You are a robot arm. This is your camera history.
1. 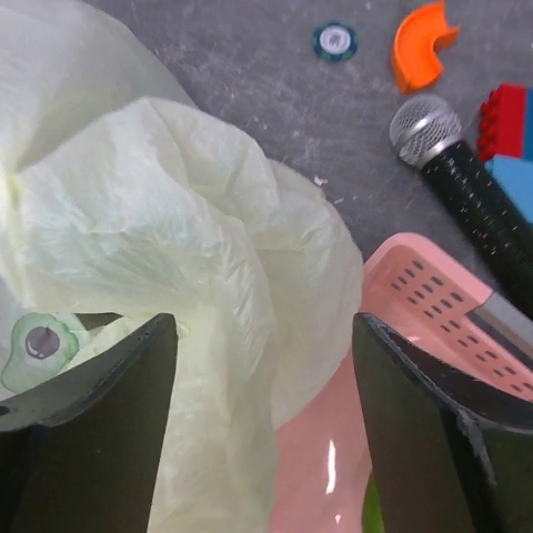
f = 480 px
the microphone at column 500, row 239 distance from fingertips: 249 millimetres
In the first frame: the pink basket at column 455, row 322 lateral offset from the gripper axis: 122 millimetres to the right
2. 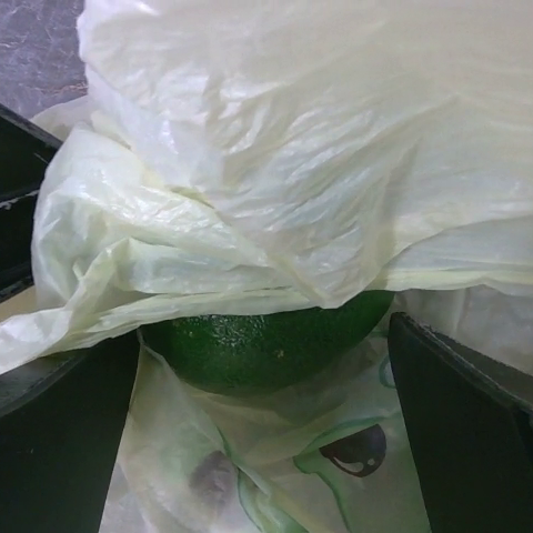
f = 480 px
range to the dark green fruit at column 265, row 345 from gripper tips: 24 millimetres
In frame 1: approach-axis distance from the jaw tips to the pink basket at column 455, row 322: 88 millimetres
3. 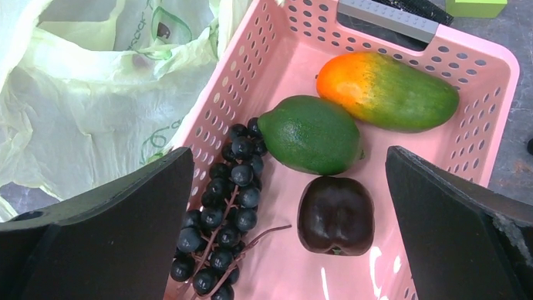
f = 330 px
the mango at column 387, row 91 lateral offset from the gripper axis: 79 millimetres to the right
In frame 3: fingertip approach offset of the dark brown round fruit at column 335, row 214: 17 millimetres
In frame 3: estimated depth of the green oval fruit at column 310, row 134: 257 millimetres
